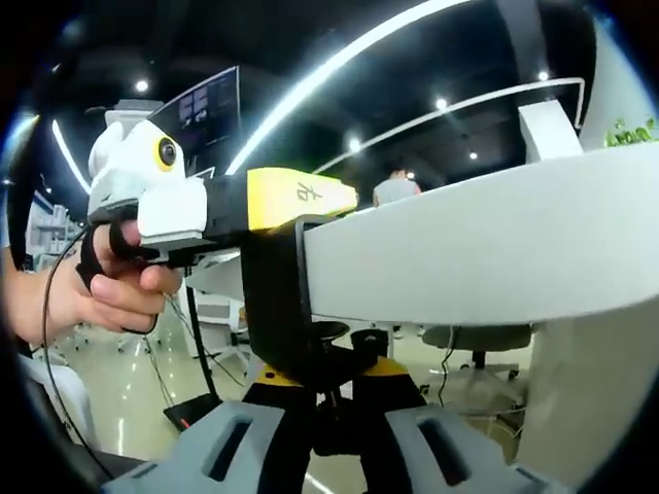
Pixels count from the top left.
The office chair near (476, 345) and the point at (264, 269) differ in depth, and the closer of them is the point at (264, 269).
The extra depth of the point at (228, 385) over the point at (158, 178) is one hundred three centimetres.
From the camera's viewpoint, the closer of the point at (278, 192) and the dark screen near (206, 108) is the point at (278, 192).
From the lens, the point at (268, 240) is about seven centimetres away.
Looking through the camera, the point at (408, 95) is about two hundred thirty-six centimetres away.
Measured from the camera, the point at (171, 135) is sixty-eight centimetres away.
